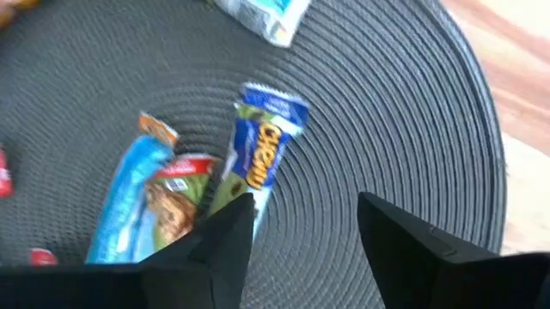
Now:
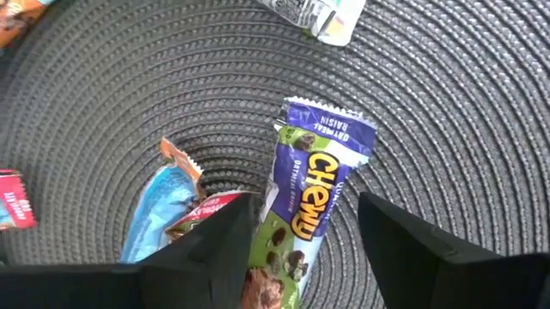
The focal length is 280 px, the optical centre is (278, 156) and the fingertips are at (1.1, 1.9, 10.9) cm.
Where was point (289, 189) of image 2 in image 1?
[245, 152]
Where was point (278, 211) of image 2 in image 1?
[236, 170]
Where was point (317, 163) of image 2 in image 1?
[266, 131]
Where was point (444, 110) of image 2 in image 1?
[359, 98]
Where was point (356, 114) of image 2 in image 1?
[295, 98]
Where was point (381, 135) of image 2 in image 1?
[315, 115]
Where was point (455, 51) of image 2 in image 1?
[365, 57]
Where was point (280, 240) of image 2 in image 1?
[237, 191]
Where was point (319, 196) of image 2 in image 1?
[267, 155]
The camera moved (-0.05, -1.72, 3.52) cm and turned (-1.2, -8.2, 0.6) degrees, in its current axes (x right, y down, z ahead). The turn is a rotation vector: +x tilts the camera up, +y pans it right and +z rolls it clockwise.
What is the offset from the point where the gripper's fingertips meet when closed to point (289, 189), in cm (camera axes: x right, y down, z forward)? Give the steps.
Match in image 1: (245, 152)
Lens distortion: small
Without the rotation = (245, 152) rotated by (1.2, 8.2, -0.6) degrees = (285, 146)
Disparity in y = 146 - 189 = -43 px
Pixels from centre = 146 - 156 = -10 px
Depth = (focal length * move down - pixels from centre * move ahead) / disparity = (280 * (-1.72) - (-10) * 3.52) / (-43) = (-481.6 - (-35.2)) / (-43) = -446.4 / (-43) = 10.4 cm
Right of the camera = (x - centre x) * depth / focal length = (289 - 278) * 10.4 / 280 = 0.4 cm
Down from the camera = (y - centre y) * depth / focal length = (189 - 156) * 10.4 / 280 = 1.2 cm
From the fingertips = (right, down, depth) - fingertips = (0.4, 1.2, 10.4) - (1.1, 1.9, 10.9) = (-0.7, -0.7, -0.5) cm
Would the fingertips close on that exact spot? yes
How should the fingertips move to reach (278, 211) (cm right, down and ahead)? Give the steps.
Match in image 1: (236, 170)
Lens distortion: small
Without the rotation = (236, 170) rotated by (1.2, 8.2, -0.6) degrees = (277, 164)
Disparity in y = 164 - 211 = -47 px
Pixels from centre = 164 - 156 = 8 px
Depth = (focal length * move down - pixels from centre * move ahead) / disparity = (280 * (-1.72) - 8 * 3.52) / (-47) = (-481.6 - 28.16) / (-47) = -509.76 / (-47) = 10.8 cm
Right of the camera = (x - centre x) * depth / focal length = (278 - 278) * 10.8 / 280 = 0.0 cm
Down from the camera = (y - centre y) * depth / focal length = (211 - 156) * 10.8 / 280 = 2.1 cm
From the fingertips = (right, down, depth) - fingertips = (0.0, 2.1, 10.8) - (1.1, 1.9, 10.9) = (-1.1, 0.2, -0.1) cm
Would the fingertips close on that exact spot? yes
